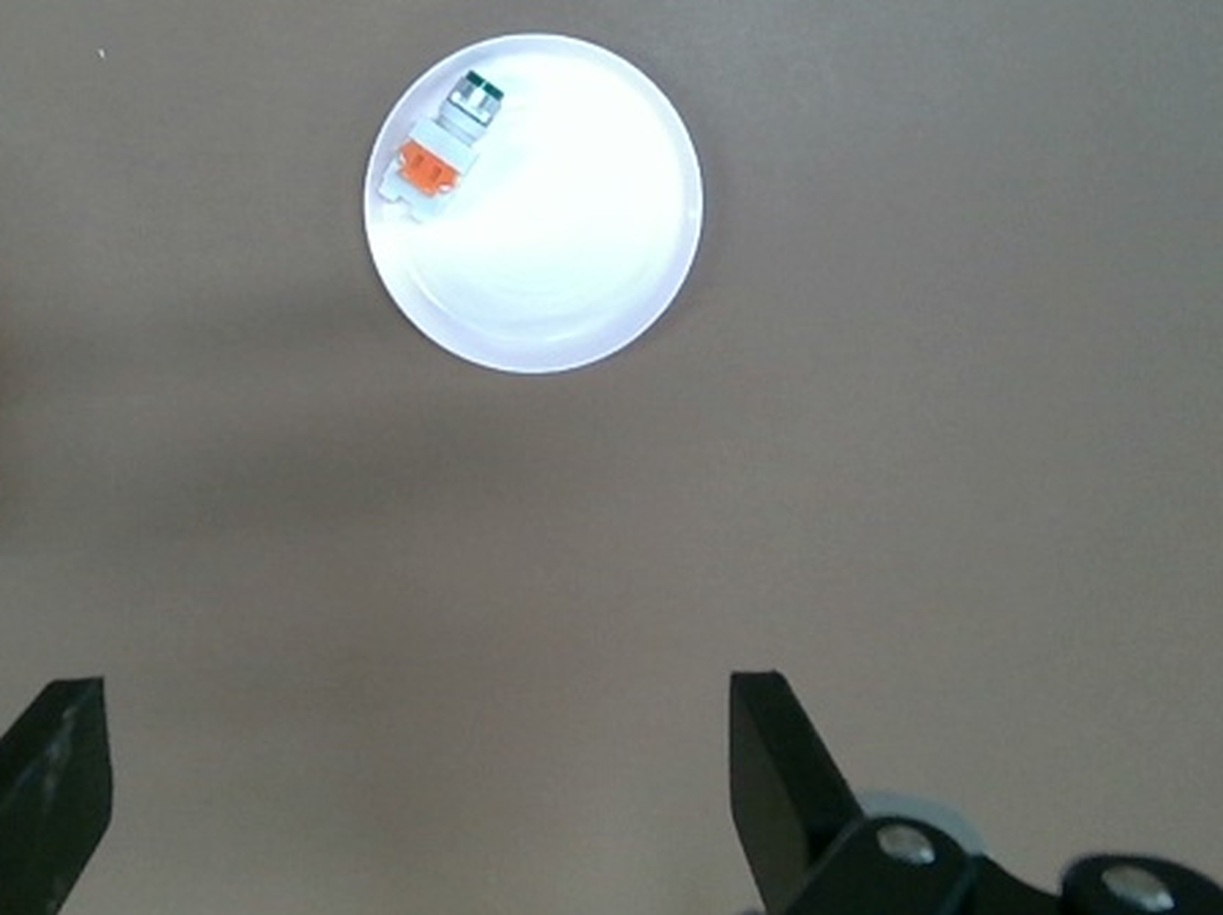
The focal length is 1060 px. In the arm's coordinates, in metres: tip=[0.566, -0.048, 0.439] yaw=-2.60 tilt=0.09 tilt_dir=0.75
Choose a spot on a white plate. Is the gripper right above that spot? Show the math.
White plate: pixel (578, 238)
Going straight down, the gripper lands at: (530, 313)
Offset right in the picture ≈ 0.027 m
Offset up in the picture ≈ 0.042 m
Picture right, in the arm's axes = (cos(yaw), sin(yaw)) = (cos(-2.60), sin(-2.60)) = (-0.857, -0.516)
Picture up, in the arm's axes = (-sin(yaw), cos(yaw)) = (0.516, -0.857)
Move = offset right × picture right + offset up × picture up = 0.027 × (-0.857, -0.516) + 0.042 × (0.516, -0.857) = (-0.001, -0.050) m
Target = tip + move = (0.566, -0.048) + (-0.001, -0.050) = (0.565, -0.098) m
Distance to move = √((-0.001)² + (-0.050)²) = 0.050 m
Lined up (within 0.02 m)? 0.050 ≥ 0.02, so no
